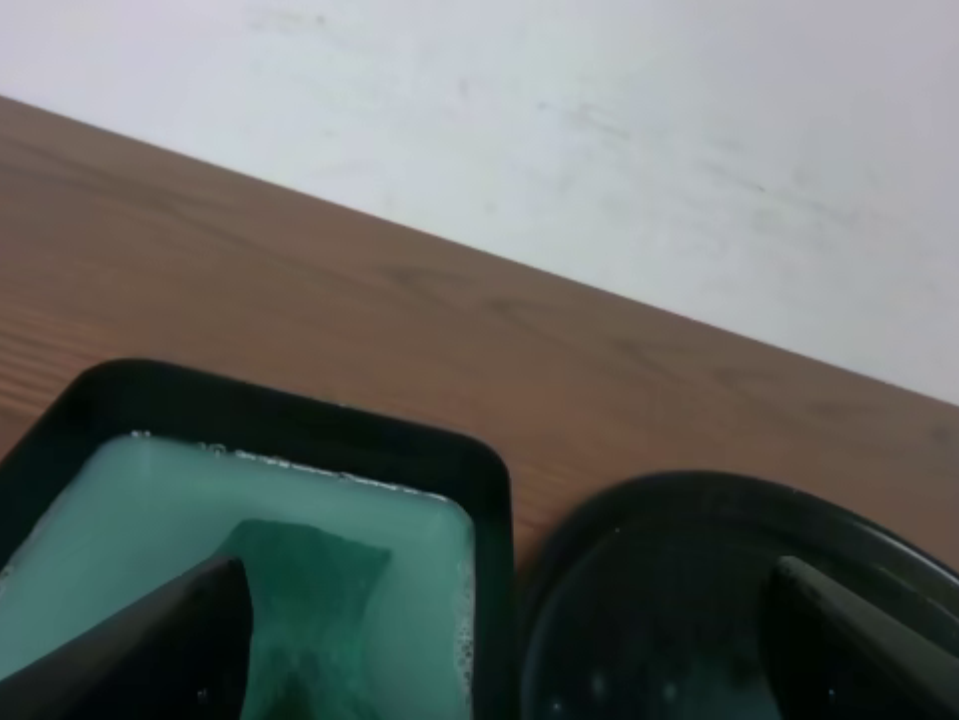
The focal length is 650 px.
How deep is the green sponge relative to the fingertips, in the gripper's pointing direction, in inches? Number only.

4.3

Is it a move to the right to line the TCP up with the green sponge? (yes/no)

no

